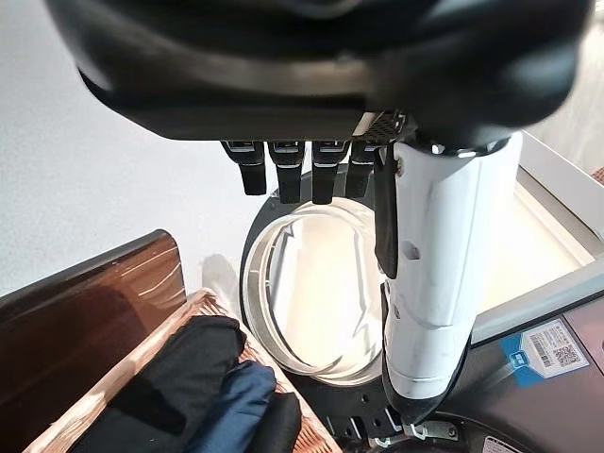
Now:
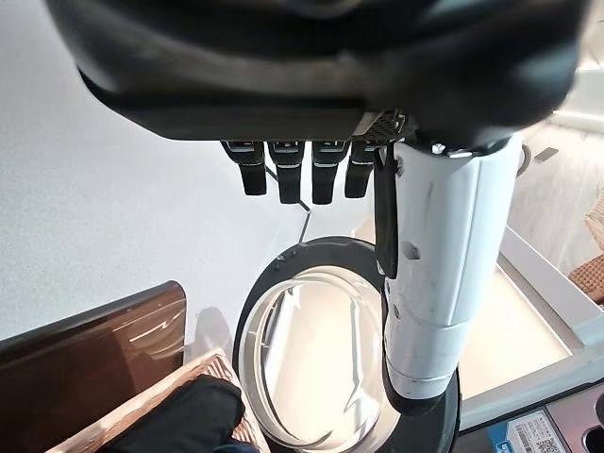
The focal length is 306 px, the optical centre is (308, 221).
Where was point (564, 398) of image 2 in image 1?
[583, 305]
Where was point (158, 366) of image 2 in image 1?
[160, 315]
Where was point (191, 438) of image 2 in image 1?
[196, 380]
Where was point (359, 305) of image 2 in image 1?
[362, 234]
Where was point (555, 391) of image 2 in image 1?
[573, 298]
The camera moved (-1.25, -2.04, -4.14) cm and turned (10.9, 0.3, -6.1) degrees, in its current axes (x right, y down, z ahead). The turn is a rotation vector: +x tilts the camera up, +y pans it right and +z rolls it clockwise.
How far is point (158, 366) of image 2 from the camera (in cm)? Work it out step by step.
In image 1: (160, 315)
Lens distortion: small
With the camera's turn undone = (160, 315) rotated by (-10.9, -0.3, 6.1) degrees = (133, 365)
Shift in x = 133 - 158 = -25 px
Pixels from centre = 133 - 308 = -175 px
Depth = (focal length * move right - pixels from centre * move ahead) / shift = (306 * (-1.25) - (-175) * (-4.14)) / (-25) = (-382.5 - 724.5) / (-25) = -1107 / (-25) = 44.3 cm
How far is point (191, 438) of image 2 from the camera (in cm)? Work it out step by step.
In image 1: (196, 380)
Lens distortion: small
With the camera's turn undone = (196, 380) rotated by (-10.9, -0.3, 6.1) degrees = (158, 448)
Shift in x = 158 - 191 = -33 px
Pixels from centre = 158 - 308 = -150 px
Depth = (focal length * move right - pixels from centre * move ahead) / shift = (306 * (-1.25) - (-150) * (-4.14)) / (-33) = (-382.5 - 621) / (-33) = -1003.5 / (-33) = 30.4 cm
